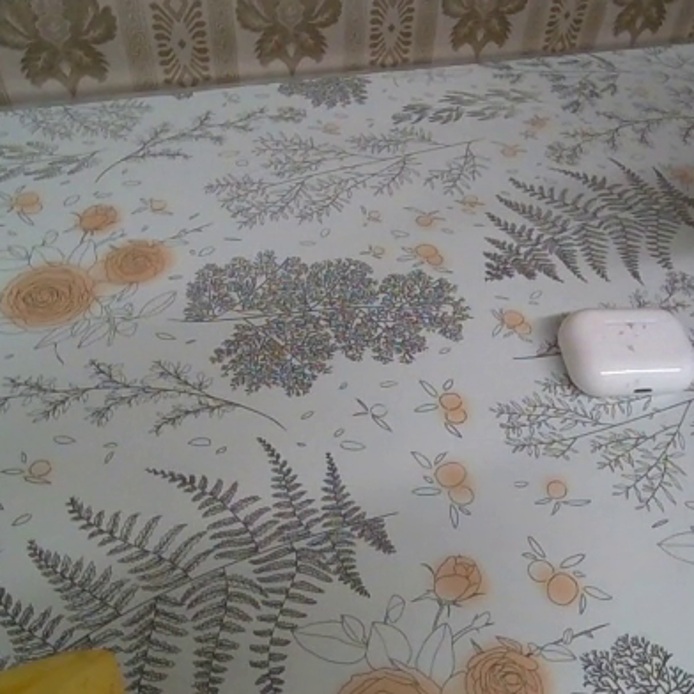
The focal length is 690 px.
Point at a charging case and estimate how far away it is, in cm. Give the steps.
Position in the image: (622, 353)
Edges: (562, 352), (693, 352)
Span in the image = 693 - 562 = 131 px
Real span: about 5.8 cm
Distance = focal length * real span / span in the image = 690 * 5.8 / 131 = 30.5 cm
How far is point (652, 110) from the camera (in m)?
0.463
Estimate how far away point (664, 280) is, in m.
0.361
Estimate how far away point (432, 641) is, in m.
0.237
